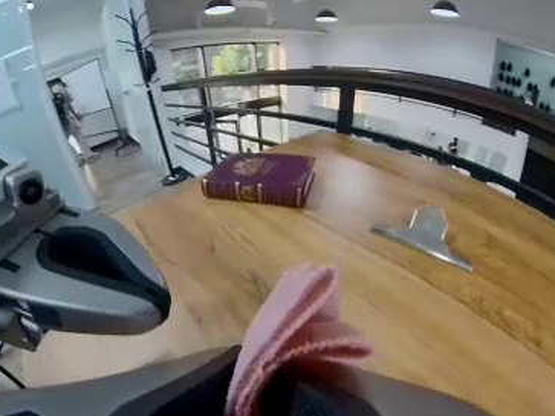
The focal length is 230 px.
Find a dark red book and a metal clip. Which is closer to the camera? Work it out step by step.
Dark red book: at (260, 178), depth ≈ 45.7 cm
Metal clip: at (425, 234), depth ≈ 32.9 cm
Compare the depths: 32.9 < 45.7
Closer: metal clip
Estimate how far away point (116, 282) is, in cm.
12.0
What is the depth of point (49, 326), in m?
0.100
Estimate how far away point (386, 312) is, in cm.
26.0
